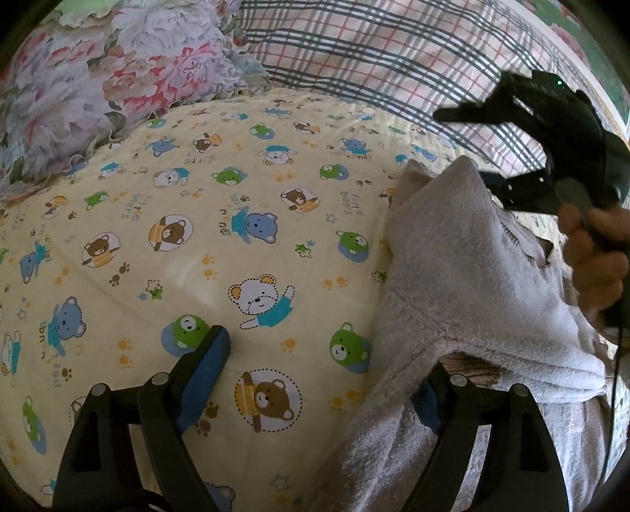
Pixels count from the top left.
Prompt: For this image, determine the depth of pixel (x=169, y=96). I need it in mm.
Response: Somewhere near 229 millimeters.

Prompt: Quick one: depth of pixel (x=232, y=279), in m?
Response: Estimated at 0.120 meters.

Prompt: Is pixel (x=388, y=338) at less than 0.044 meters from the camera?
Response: nope

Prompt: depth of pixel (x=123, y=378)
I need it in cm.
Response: The camera is 7.2 centimeters from pixel (x=123, y=378).

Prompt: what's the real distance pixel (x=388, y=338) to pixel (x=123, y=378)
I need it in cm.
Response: Estimated: 12.1 centimeters.

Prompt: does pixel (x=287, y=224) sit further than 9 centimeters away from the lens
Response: yep

